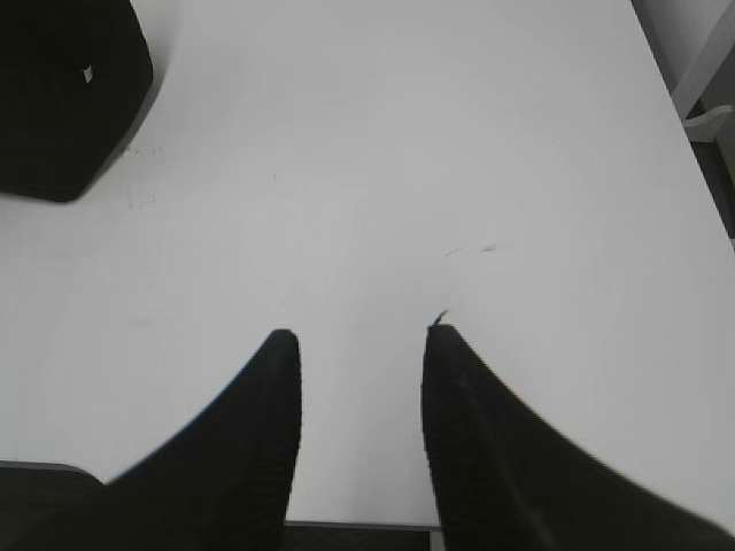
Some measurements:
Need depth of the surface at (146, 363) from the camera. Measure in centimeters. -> 33.8 centimeters
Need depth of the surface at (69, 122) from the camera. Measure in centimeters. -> 35.8 centimeters
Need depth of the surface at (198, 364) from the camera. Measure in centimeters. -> 33.8 centimeters
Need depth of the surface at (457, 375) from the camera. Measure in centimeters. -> 9.5 centimeters
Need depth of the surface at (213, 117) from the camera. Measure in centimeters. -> 43.6 centimeters
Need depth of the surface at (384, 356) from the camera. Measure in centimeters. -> 34.1 centimeters
